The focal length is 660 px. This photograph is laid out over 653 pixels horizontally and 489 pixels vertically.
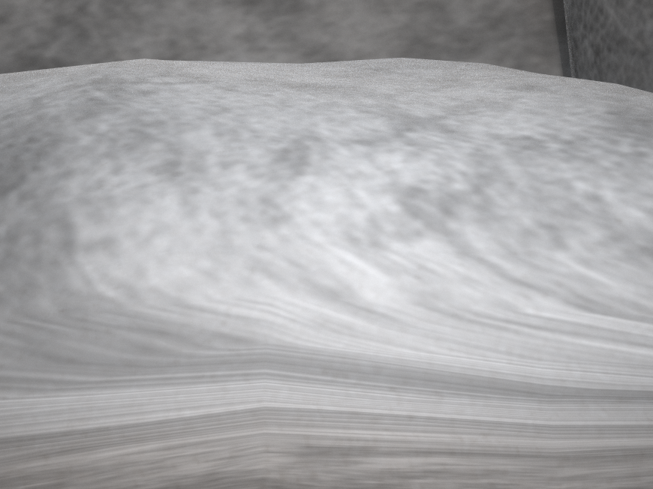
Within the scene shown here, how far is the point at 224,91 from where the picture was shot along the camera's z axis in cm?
22

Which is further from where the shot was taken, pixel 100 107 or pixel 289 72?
pixel 289 72

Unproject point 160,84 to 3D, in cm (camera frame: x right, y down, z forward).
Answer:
(-6, -5, 22)

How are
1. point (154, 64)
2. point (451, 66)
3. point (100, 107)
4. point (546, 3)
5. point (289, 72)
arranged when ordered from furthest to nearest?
1. point (546, 3)
2. point (451, 66)
3. point (289, 72)
4. point (154, 64)
5. point (100, 107)

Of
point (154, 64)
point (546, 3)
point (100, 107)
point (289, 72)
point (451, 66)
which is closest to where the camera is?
point (100, 107)

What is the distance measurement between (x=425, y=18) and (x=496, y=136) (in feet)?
0.85

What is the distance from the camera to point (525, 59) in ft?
1.39

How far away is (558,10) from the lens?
1.38 feet

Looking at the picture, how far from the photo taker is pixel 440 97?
0.23m

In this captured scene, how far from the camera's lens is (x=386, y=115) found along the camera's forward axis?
0.67ft

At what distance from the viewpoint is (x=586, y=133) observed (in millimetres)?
191

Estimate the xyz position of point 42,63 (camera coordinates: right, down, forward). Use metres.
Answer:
(-0.19, -0.12, 0.44)

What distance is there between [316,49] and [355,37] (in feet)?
0.09

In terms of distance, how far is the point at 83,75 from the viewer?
22cm

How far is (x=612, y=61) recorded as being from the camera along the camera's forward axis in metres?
0.36

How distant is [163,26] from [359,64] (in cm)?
19

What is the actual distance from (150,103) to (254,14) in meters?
0.25

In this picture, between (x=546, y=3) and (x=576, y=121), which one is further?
(x=546, y=3)

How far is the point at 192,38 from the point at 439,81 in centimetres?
23

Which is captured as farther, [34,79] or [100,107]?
[34,79]

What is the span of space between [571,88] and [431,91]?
49mm

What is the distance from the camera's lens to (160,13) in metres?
0.43

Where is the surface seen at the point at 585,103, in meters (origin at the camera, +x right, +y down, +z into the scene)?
(0.08, -0.05, 0.21)
